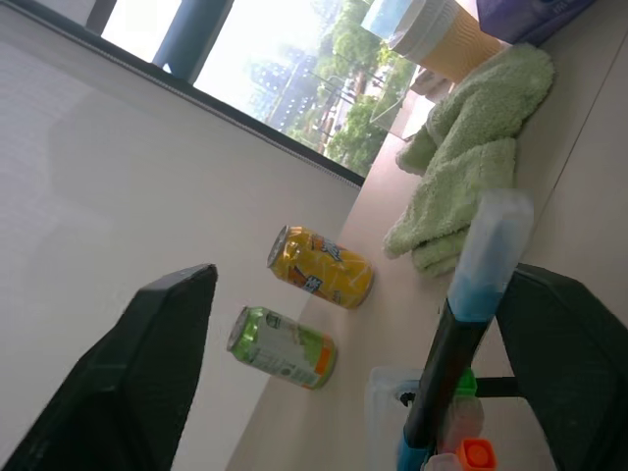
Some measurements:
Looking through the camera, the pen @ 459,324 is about 85 mm away.
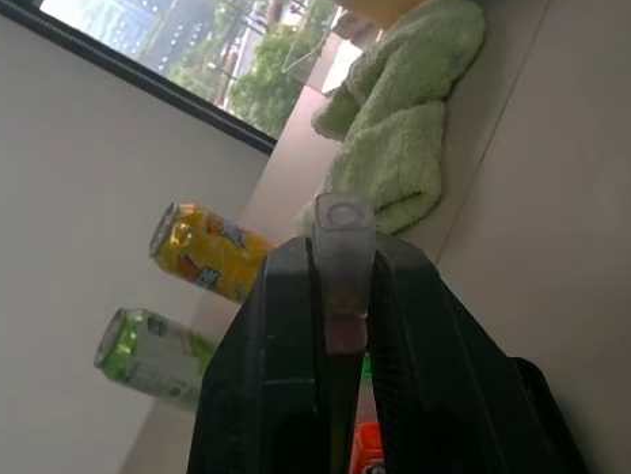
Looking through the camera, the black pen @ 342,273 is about 91 mm away.
